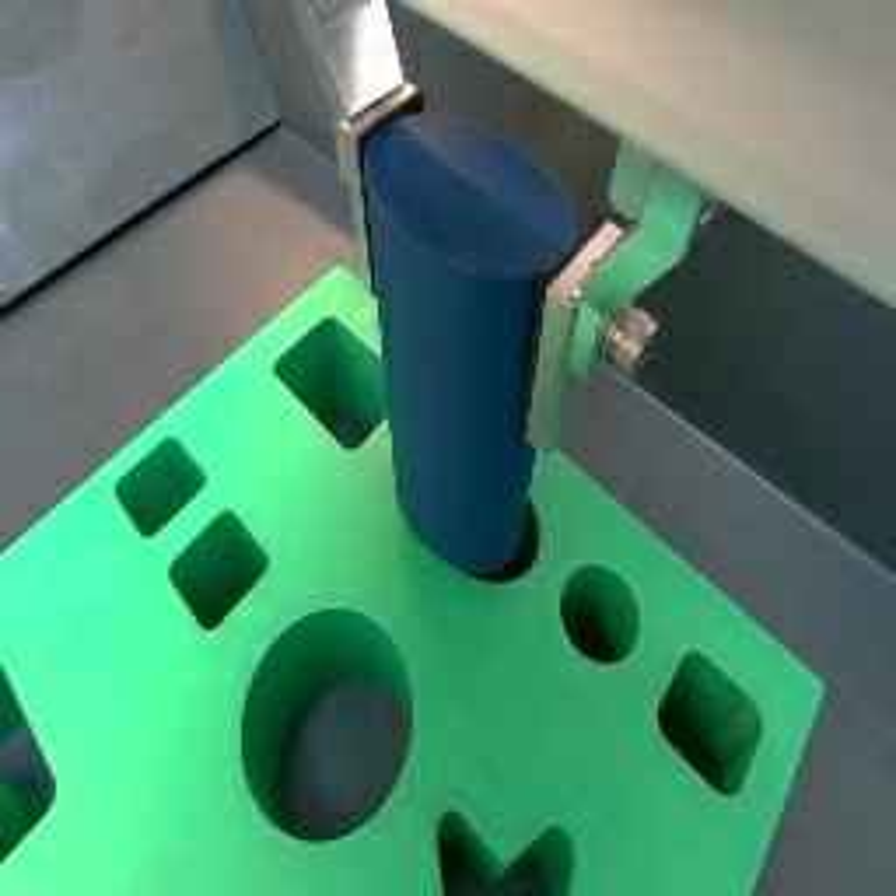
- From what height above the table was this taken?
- It's 0.217 meters up.
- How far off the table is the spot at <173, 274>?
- Its height is 0.000 meters.
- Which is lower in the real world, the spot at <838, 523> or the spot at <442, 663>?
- The spot at <838, 523> is lower.
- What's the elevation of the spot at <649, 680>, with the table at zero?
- Its height is 0.048 meters.
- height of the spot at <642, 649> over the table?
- Its height is 0.048 meters.
